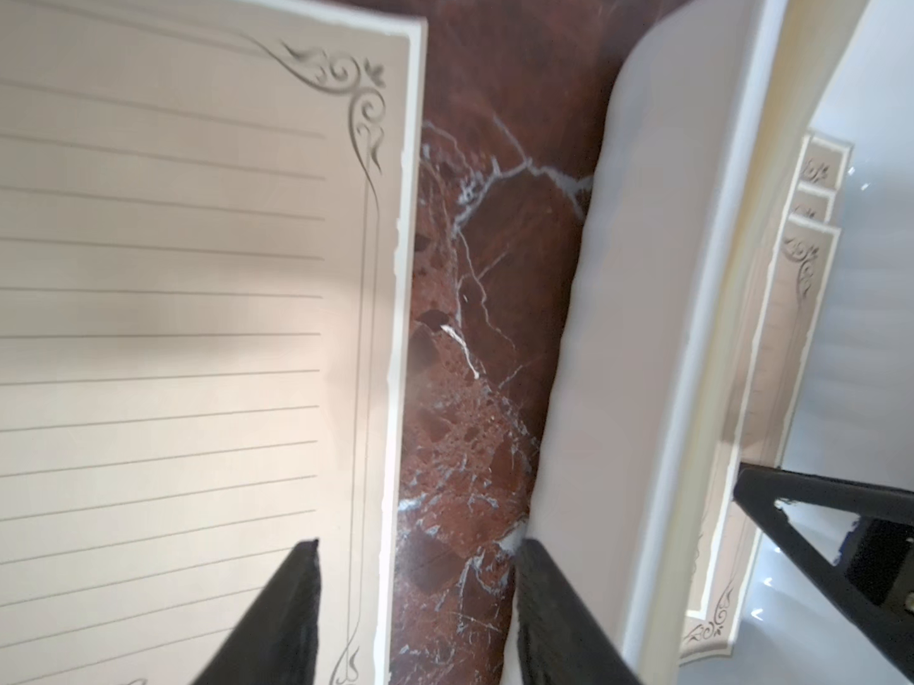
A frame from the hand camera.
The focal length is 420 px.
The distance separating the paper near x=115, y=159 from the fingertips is 13 centimetres.
